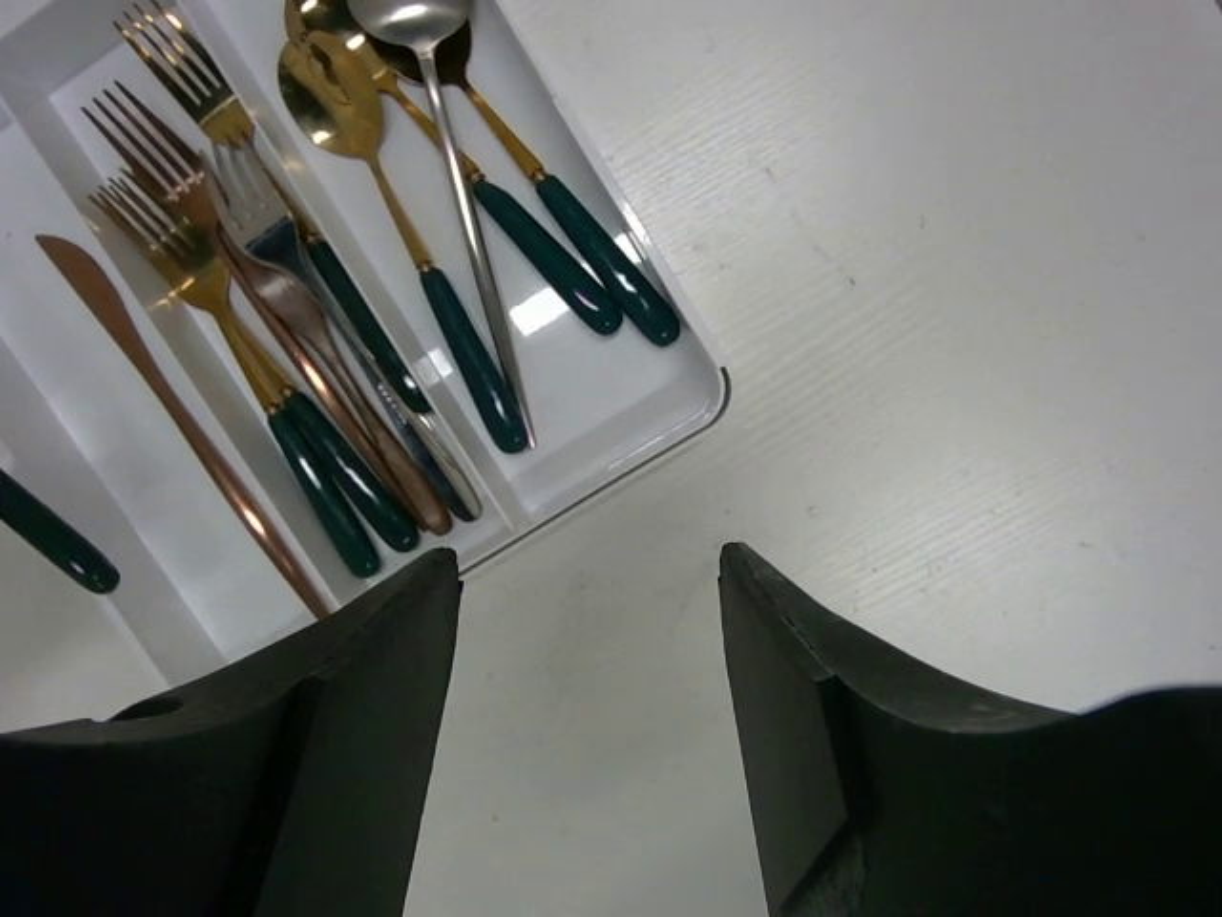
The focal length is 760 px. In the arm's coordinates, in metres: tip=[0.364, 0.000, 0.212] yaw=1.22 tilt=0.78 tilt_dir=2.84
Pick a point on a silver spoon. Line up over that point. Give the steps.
Silver spoon: at (426, 29)
Going straight down, the gripper lands at: (625, 469)
Error right in the image ≈ -0.074 m
Error up in the image ≈ 0.174 m
Image right, in the arm's axes = (cos(yaw), sin(yaw)) = (cos(1.22), sin(1.22)) = (0.344, 0.939)
Image up, in the arm's axes = (-sin(yaw), cos(yaw)) = (-0.939, 0.344)
Move = error right × image right + error up × image up = -0.074 × (0.344, 0.939) + 0.174 × (-0.939, 0.344) = (-0.189, -0.010) m
New position = tip + move = (0.364, 0.000) + (-0.189, -0.010) = (0.175, -0.010) m
Distance to move = √((-0.189)² + (-0.010)²) = 0.189 m
Already lined up (within 0.02 m)? 0.189 ≥ 0.02, so no
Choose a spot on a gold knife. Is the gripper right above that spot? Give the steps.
Gold knife: at (83, 272)
Going straight down, the gripper lands at: (625, 469)
Error right in the image ≈ -0.232 m
Error up in the image ≈ 0.088 m
Image right, in the arm's axes = (cos(yaw), sin(yaw)) = (cos(1.22), sin(1.22)) = (0.344, 0.939)
Image up, in the arm's axes = (-sin(yaw), cos(yaw)) = (-0.939, 0.344)
Move = error right × image right + error up × image up = -0.232 × (0.344, 0.939) + 0.088 × (-0.939, 0.344) = (-0.162, -0.188) m
New position = tip + move = (0.364, 0.000) + (-0.162, -0.188) = (0.202, -0.188) m
Distance to move = √((-0.162)² + (-0.188)²) = 0.248 m
Lined up (within 0.02 m)? 0.248 ≥ 0.02, so no
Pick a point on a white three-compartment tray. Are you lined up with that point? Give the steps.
White three-compartment tray: at (201, 600)
Going straight down, the gripper lands at: (625, 469)
Error right in the image ≈ -0.195 m
Error up in the image ≈ -0.060 m
Image right, in the arm's axes = (cos(yaw), sin(yaw)) = (cos(1.22), sin(1.22)) = (0.344, 0.939)
Image up, in the arm's axes = (-sin(yaw), cos(yaw)) = (-0.939, 0.344)
Move = error right × image right + error up × image up = -0.195 × (0.344, 0.939) + (-0.060) × (-0.939, 0.344) = (-0.011, -0.204) m
New position = tip + move = (0.364, 0.000) + (-0.011, -0.204) = (0.353, -0.204) m
Distance to move = √((-0.011)² + (-0.204)²) = 0.204 m
Lined up (within 0.02 m)? 0.204 ≥ 0.02, so no
